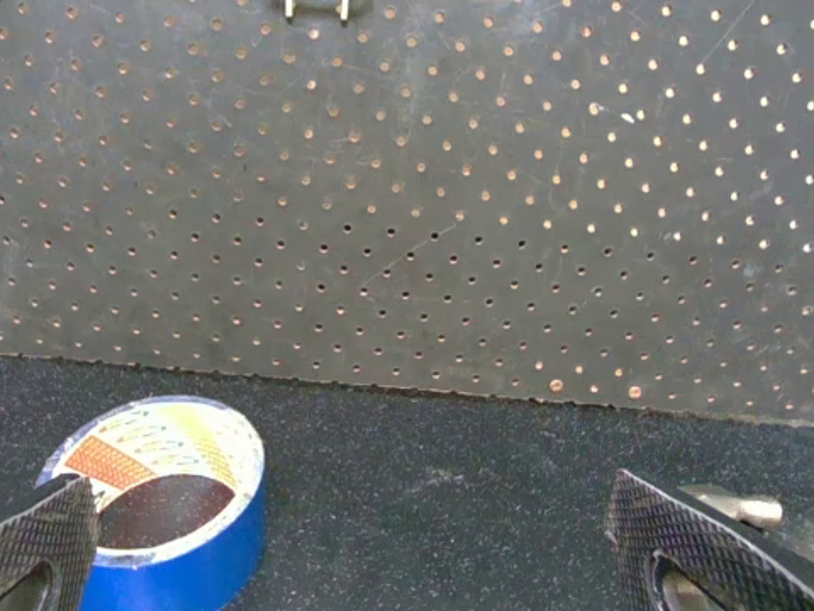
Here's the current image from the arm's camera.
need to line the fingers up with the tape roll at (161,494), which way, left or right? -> left
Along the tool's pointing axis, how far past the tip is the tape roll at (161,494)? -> Looks like 127 millimeters.
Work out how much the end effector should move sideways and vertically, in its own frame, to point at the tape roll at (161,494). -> Move 99 millimeters left and 140 millimeters down.
